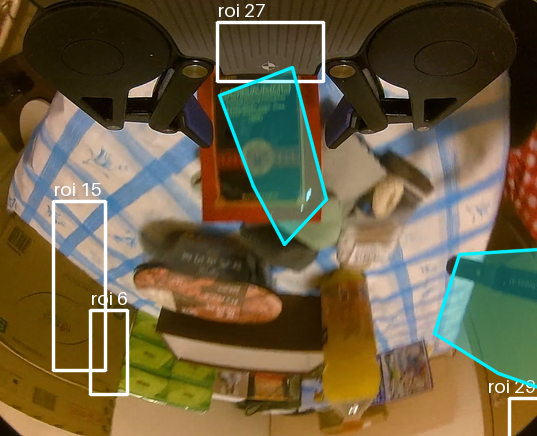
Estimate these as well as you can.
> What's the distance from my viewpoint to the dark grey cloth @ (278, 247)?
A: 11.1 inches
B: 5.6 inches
A
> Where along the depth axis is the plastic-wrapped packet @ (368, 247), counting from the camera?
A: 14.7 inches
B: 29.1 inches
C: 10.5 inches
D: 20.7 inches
C
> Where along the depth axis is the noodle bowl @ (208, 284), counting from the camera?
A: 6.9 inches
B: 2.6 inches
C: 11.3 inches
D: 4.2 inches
C
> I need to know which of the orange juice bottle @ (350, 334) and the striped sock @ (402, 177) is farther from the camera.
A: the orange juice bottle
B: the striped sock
A
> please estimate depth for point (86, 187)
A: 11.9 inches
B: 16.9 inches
A
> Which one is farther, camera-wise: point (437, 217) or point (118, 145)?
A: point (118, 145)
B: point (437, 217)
B
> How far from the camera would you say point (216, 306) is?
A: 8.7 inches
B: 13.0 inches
B
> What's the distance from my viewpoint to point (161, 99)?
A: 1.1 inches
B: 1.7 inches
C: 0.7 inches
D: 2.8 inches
D
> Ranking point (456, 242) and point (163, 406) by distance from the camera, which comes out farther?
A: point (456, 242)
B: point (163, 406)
B
